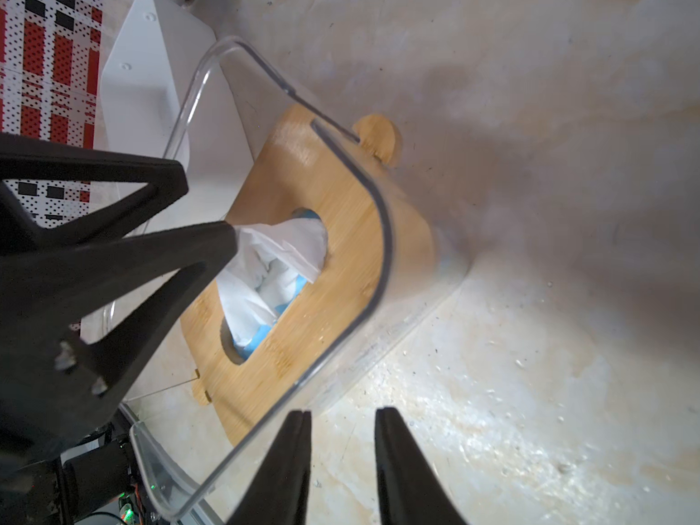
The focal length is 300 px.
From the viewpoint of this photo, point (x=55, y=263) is 8.0 centimetres away.
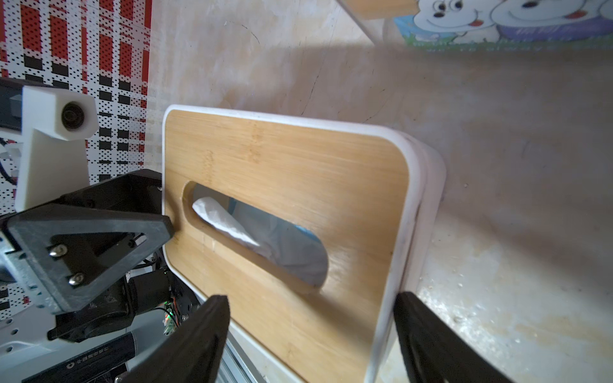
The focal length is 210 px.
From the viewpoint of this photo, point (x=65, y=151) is 16.5 centimetres away.
